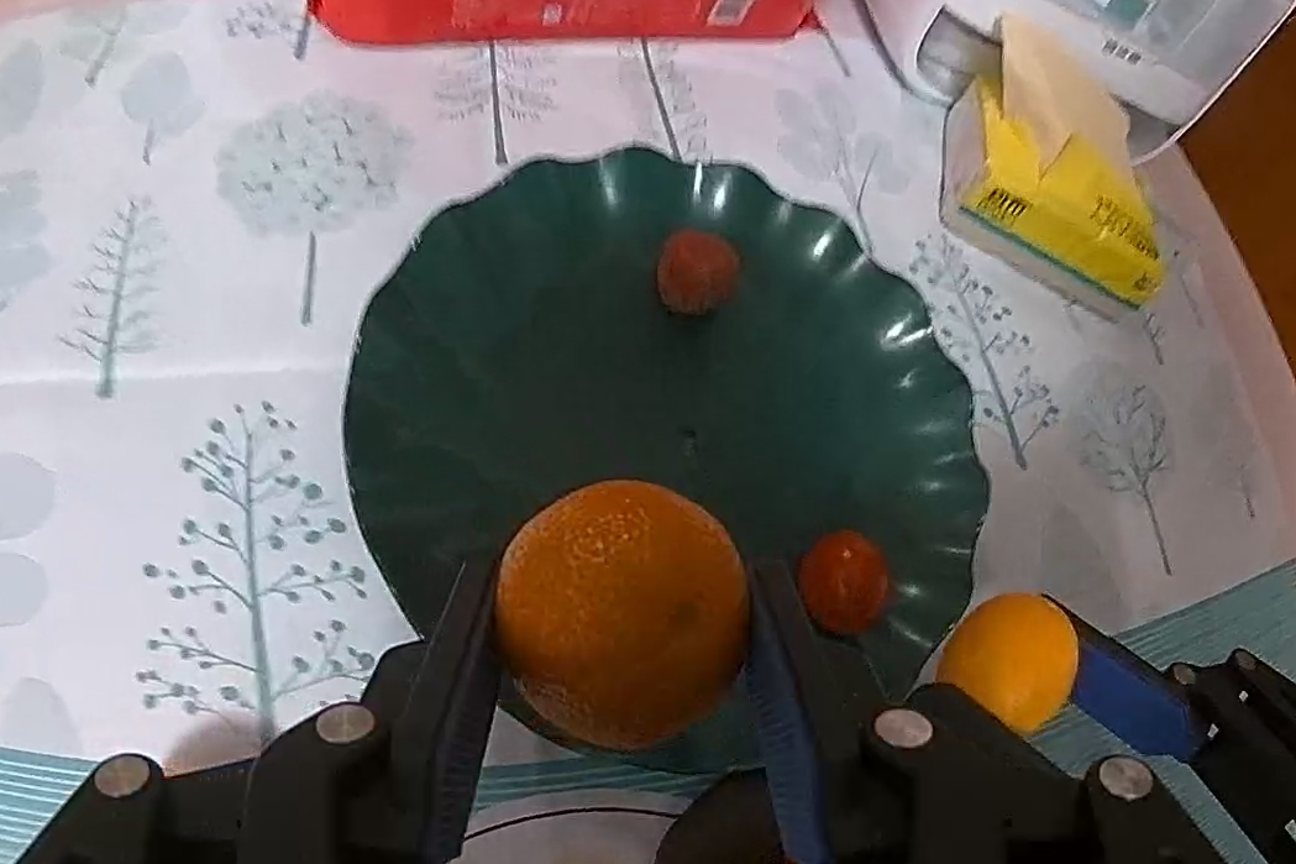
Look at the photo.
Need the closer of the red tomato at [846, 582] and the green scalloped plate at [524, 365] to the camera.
That would be the red tomato.
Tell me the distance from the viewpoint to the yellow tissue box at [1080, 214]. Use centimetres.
The yellow tissue box at [1080, 214] sits about 33.6 centimetres away.
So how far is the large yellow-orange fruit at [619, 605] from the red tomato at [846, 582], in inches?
Best guess: 6.6 inches.
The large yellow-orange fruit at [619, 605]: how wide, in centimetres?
My estimate is 3.6 centimetres.
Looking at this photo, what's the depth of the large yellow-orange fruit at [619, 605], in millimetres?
I'd estimate 96 millimetres.
